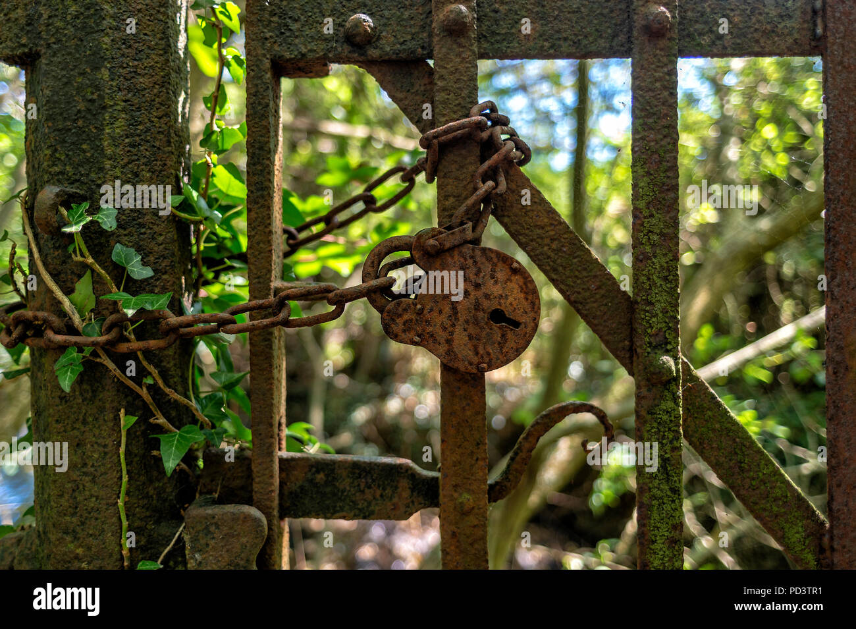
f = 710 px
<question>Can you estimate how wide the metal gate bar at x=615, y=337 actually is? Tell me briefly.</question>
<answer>Maybe 33 mm.</answer>
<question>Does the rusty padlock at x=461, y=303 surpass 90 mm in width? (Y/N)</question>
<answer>N</answer>
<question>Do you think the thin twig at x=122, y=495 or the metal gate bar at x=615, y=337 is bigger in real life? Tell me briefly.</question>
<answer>The bigger one is the metal gate bar.</answer>
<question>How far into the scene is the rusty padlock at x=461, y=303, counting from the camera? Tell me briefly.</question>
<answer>407 mm.</answer>
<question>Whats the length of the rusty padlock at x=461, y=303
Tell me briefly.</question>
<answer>It comes to about 104 mm.</answer>
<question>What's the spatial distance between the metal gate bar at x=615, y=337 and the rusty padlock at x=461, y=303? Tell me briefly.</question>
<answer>It comes to 96 mm.</answer>
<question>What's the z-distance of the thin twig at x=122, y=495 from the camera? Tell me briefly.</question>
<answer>Estimated at 412 mm.</answer>
